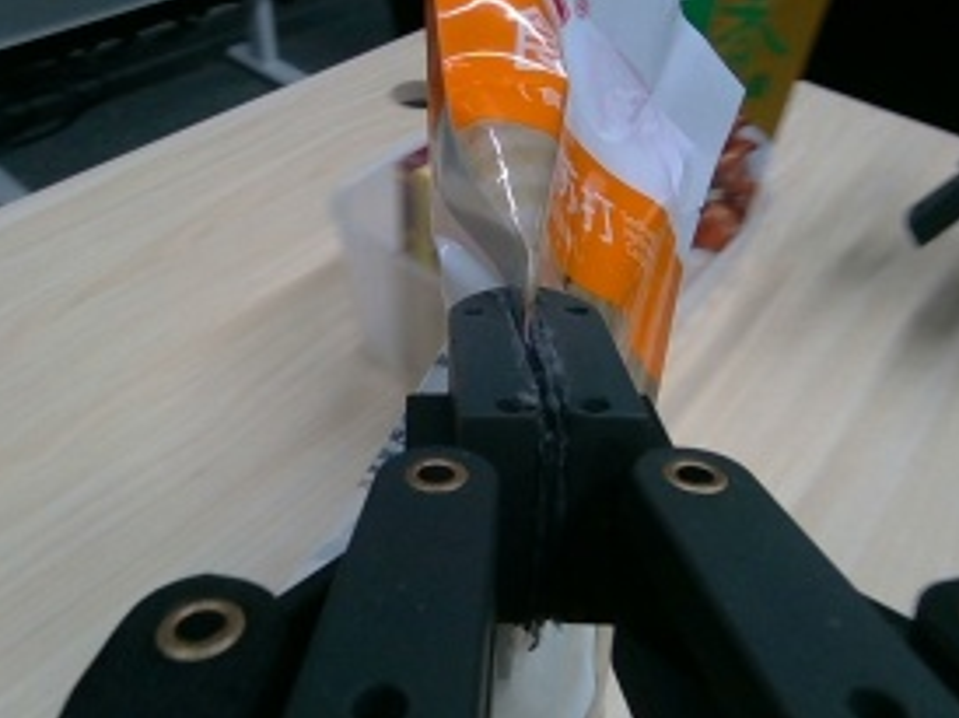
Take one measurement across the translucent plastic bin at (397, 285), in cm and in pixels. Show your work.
True size ≈ 10.7 cm
Edge pixels: (375, 163), (404, 382)
Apparent size = √((404 - 375)² + (382 - 163)²) = 221 px
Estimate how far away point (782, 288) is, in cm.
45.0
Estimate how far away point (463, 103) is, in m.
0.13
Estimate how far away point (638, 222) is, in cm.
15.7
